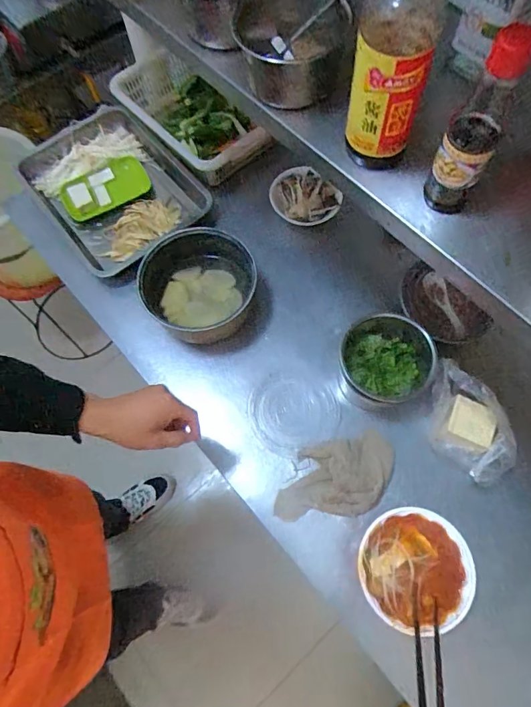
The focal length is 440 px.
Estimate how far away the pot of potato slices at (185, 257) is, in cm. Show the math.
Edge pixels: (136, 281), (257, 281)
Actual span ≈ 23.2 cm
Span in the image = 257 - 136 = 121 px
Distance = focal length * actual span / span in the image = 440 * 23.2 / 121 = 84.4 cm
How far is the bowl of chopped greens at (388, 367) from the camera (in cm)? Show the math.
Edge pixels: (338, 360), (438, 360)
Actual span ≈ 17.2 cm
Span in the image = 438 - 338 = 100 px
Distance = focal length * actual span / span in the image = 440 * 17.2 / 100 = 75.7 cm
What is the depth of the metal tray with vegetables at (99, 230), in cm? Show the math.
Edge pixels: (62, 129), (151, 247)
Actual span ≈ 32.2 cm
Span in the image = sqrt((151 - 62)^2 + (247 - 129)^2) = 148 px
Distance = focal length * actual span / span in the image = 440 * 32.2 / 148 = 95.7 cm
